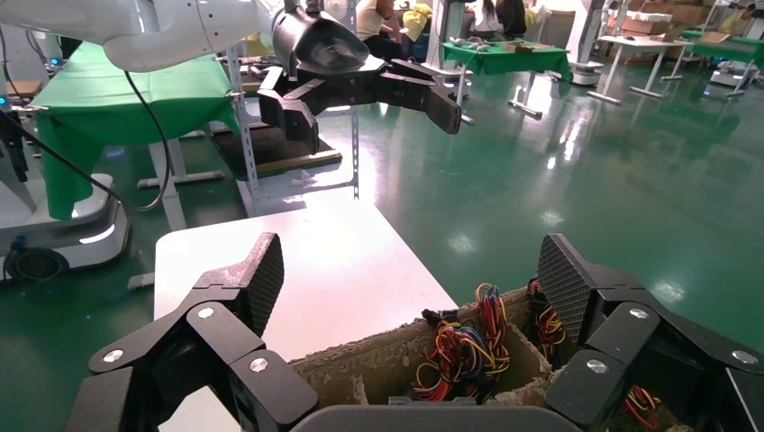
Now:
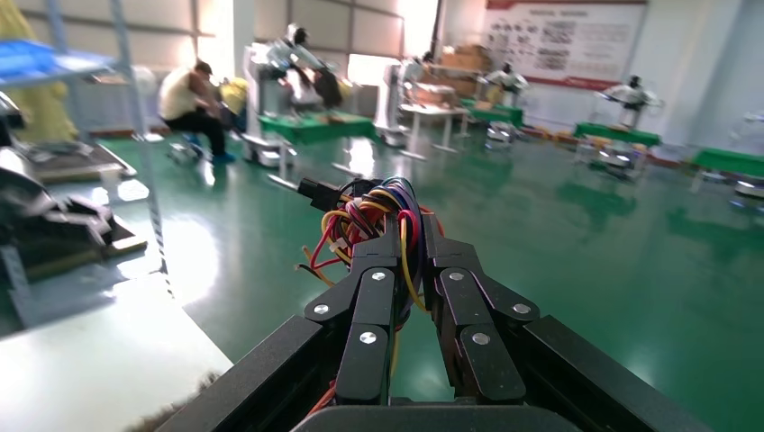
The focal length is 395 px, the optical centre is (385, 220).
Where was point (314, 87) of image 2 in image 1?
[497, 13]
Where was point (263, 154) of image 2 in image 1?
[440, 83]
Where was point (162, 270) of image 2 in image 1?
[354, 183]
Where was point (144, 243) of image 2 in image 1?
[339, 157]
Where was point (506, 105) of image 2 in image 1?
[751, 37]
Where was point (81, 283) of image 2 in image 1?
[292, 185]
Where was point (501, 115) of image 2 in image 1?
[738, 51]
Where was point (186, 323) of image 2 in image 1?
[392, 234]
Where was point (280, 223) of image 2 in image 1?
[452, 156]
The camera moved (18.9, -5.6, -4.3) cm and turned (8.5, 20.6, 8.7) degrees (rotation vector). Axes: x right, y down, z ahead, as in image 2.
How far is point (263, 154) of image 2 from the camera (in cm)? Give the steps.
In image 1: (440, 83)
Lens distortion: small
Corrected for the turn = (440, 83) rotated by (-8.5, -20.6, -8.7) degrees = (280, 148)
Disparity in x = 280 - 263 = 17 px
Pixels from centre = 280 - 385 = -105 px
Depth = (focal length * move right - pixels from centre * move ahead) / disparity = (395 * 18.9 - (-105) * (-4.3)) / 17 = (7465.5 - 451.5) / 17 = 7014 / 17 = 412.6 cm
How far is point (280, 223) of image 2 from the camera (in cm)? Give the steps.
In image 1: (452, 156)
Lens distortion: small
Corrected for the turn = (452, 156) rotated by (-8.5, -20.6, -8.7) degrees = (303, 217)
Disparity in x = 303 - 280 = 23 px
Pixels from centre = 303 - 385 = -82 px
Depth = (focal length * move right - pixels from centre * move ahead) / disparity = (395 * 18.9 - (-82) * (-4.3)) / 23 = (7465.5 - 352.6) / 23 = 7112.9 / 23 = 309.3 cm
